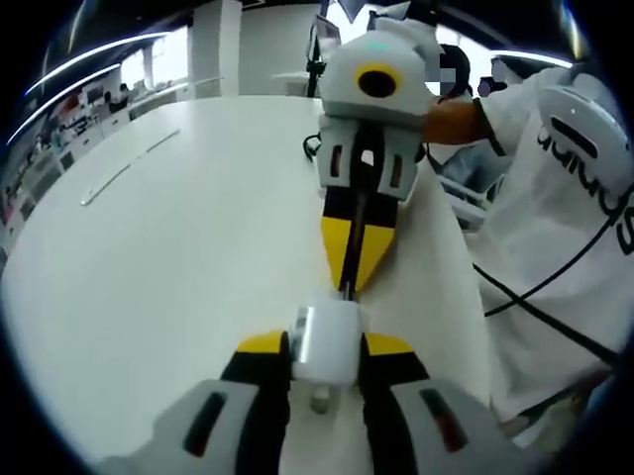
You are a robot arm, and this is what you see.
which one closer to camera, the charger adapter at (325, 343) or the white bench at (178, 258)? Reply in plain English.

Between the charger adapter at (325, 343) and the white bench at (178, 258), the one that comes first in depth is the charger adapter.

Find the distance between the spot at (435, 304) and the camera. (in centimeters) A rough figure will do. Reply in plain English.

Along the camera's viewing axis, the spot at (435, 304) is 15 cm out.

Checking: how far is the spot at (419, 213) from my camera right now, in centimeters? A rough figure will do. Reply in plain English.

The spot at (419, 213) has a depth from the camera of 24 cm.

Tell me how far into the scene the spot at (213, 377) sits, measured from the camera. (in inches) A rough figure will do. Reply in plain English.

The camera sees the spot at (213, 377) at a depth of 4 in.

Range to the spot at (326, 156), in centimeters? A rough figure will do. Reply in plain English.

Along the camera's viewing axis, the spot at (326, 156) is 15 cm out.

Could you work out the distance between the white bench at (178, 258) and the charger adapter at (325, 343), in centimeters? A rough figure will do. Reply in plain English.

distance from the white bench at (178, 258) to the charger adapter at (325, 343) is roughly 15 cm

